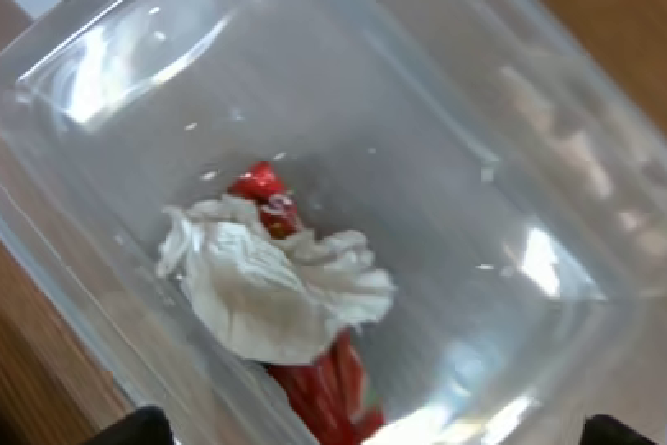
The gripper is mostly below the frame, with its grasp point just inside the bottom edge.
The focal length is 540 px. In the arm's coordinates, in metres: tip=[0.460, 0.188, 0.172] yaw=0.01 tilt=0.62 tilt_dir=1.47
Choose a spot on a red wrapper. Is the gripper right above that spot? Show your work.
Red wrapper: pixel (327, 403)
Going straight down, the gripper lands at: (349, 374)
Gap right in the picture ~ -0.010 m
Gap up in the picture ~ -0.013 m
Picture right, in the arm's axes = (cos(yaw), sin(yaw)) = (cos(0.01), sin(0.01)) = (1.000, 0.010)
Picture up, in the arm's axes = (-sin(yaw), cos(yaw)) = (-0.010, 1.000)
Move = gap right * picture right + gap up * picture up = -0.010 * (1.000, 0.010) + (-0.013) * (-0.010, 1.000) = (-0.010, -0.013) m
Target = tip + move = (0.460, 0.188) + (-0.010, -0.013) = (0.450, 0.175) m
Length of the move = sqrt((-0.010)**2 + (-0.013)**2) = 0.016 m
Lined up (within 0.02 m)? 0.016 < 0.02, so yes
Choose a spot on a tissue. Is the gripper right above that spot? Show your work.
Tissue: pixel (268, 286)
Going straight down, the gripper lands at: (349, 374)
Gap right in the picture ~ -0.035 m
Gap up in the picture ~ 0.036 m
Picture right, in the arm's axes = (cos(yaw), sin(yaw)) = (cos(0.01), sin(0.01)) = (1.000, 0.010)
Picture up, in the arm's axes = (-sin(yaw), cos(yaw)) = (-0.010, 1.000)
Move = gap right * picture right + gap up * picture up = -0.035 * (1.000, 0.010) + 0.036 * (-0.010, 1.000) = (-0.035, 0.036) m
Target = tip + move = (0.460, 0.188) + (-0.035, 0.036) = (0.425, 0.224) m
Length of the move = sqrt((-0.035)**2 + 0.036**2) = 0.050 m
Lined up (within 0.02 m)? 0.050 >= 0.02, so no
